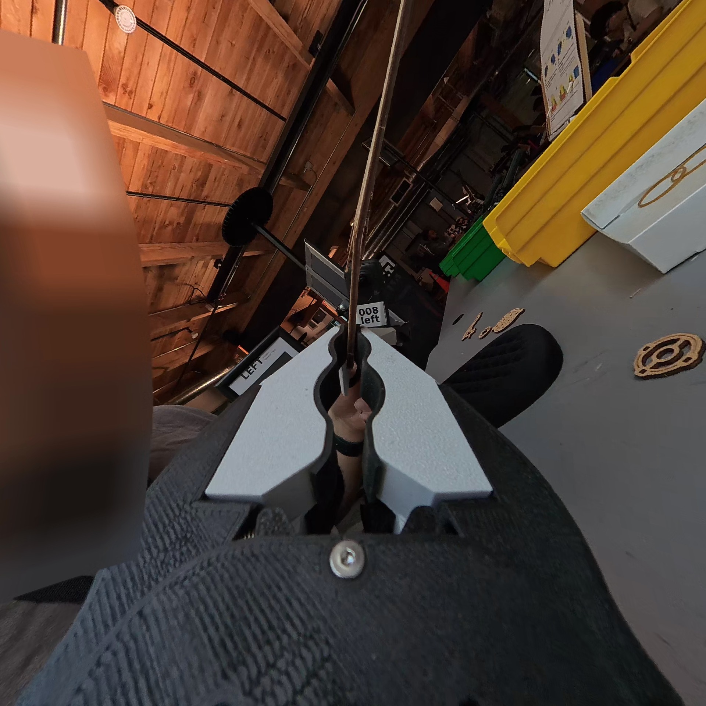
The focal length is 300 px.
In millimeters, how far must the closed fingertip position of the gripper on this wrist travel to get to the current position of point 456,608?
121

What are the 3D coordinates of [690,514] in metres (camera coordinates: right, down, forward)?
(0.121, 0.058, 0.106)

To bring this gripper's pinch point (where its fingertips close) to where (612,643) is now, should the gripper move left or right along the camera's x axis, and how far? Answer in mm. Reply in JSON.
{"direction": "right", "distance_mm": 40}

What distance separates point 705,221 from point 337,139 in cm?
551.7

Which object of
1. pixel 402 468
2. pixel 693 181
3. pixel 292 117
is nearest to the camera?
pixel 402 468

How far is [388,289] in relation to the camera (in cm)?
139.9

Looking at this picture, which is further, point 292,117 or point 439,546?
point 292,117

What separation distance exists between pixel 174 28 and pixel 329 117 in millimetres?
2716

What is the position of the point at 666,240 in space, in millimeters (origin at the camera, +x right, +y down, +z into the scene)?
(206, -74, 194)

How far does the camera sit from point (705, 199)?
17.9 cm

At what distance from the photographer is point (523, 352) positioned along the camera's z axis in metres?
0.251

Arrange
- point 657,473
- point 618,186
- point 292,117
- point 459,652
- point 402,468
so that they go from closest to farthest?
point 459,652 → point 402,468 → point 657,473 → point 618,186 → point 292,117

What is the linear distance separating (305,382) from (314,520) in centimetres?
28.0

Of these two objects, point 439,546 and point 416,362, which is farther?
point 416,362

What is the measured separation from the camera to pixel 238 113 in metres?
3.167

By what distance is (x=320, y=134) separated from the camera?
458.9cm

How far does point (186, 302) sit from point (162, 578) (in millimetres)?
5579

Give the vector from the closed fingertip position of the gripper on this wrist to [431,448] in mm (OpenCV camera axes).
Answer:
(21, 37, -79)

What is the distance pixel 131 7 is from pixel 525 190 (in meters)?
3.114

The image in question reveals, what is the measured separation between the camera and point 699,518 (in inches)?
4.06

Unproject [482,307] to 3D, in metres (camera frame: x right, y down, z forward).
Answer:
(0.245, -0.086, 0.557)

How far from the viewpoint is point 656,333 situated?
0.575 ft

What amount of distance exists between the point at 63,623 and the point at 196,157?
3.545 meters

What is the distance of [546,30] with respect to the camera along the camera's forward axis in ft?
2.962

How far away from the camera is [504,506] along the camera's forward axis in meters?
0.062

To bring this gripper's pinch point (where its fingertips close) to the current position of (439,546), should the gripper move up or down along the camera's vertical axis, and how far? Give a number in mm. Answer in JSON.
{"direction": "down", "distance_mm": 47}

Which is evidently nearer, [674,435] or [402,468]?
[402,468]
